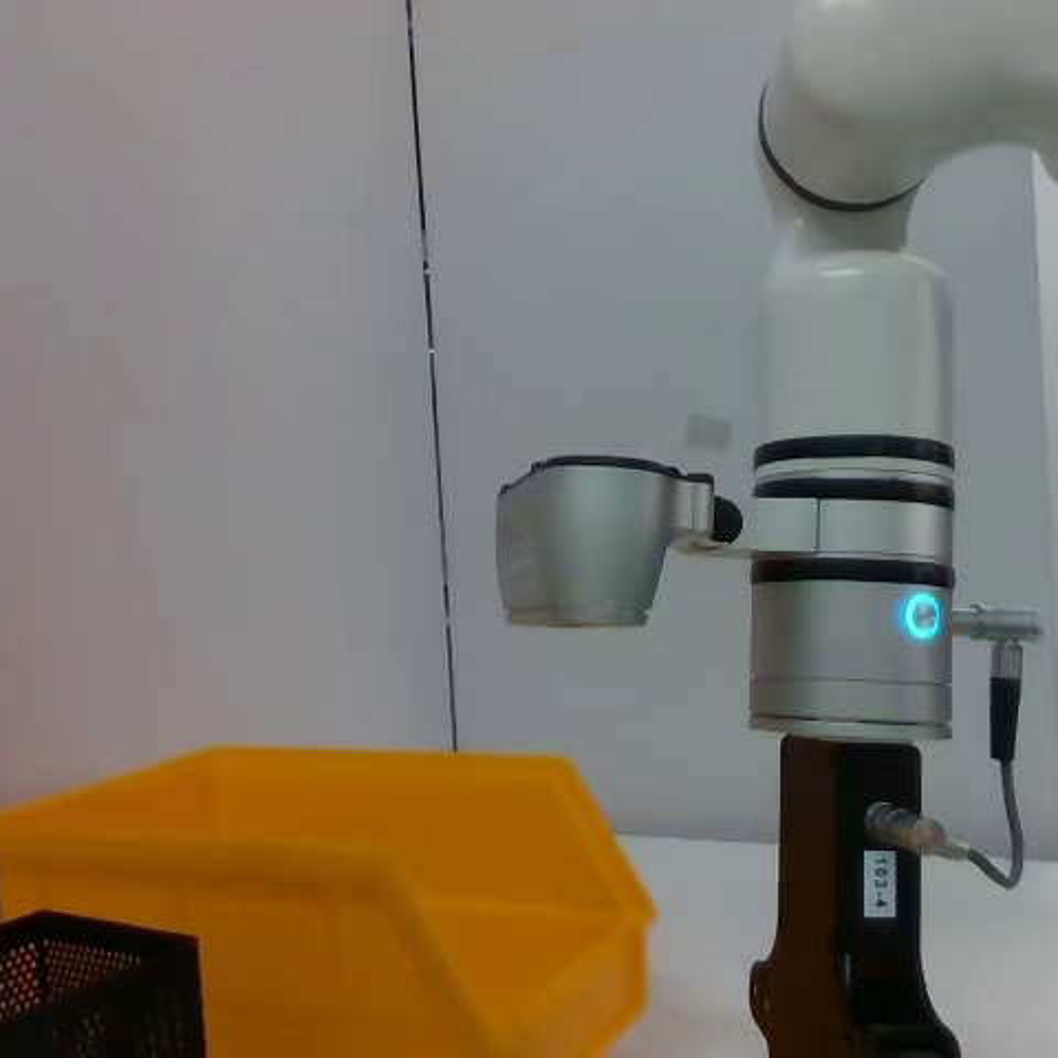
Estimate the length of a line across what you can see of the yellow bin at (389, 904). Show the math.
Real size: about 23.8 cm
Edges: (3, 902), (649, 902)
Apparent size = 649 - 3 = 646 px
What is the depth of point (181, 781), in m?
0.59
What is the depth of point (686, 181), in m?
0.87
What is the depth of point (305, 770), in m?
0.58
